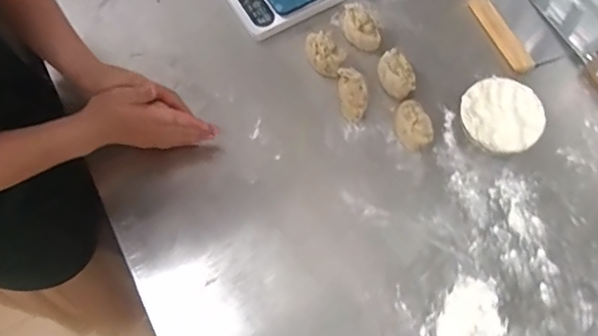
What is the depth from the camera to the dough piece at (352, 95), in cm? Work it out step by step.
Opposite edges: (347, 67), (356, 124)
Real size parallel to the image plane ≈ 8.1 cm
Size in pixels = √((356 - 347)² + (124 - 67)²) = 58 px
Focal length ≈ 500 px
Depth = focal length · real size / size in pixels = 500 · 8.1 / 58 = 69.8 cm
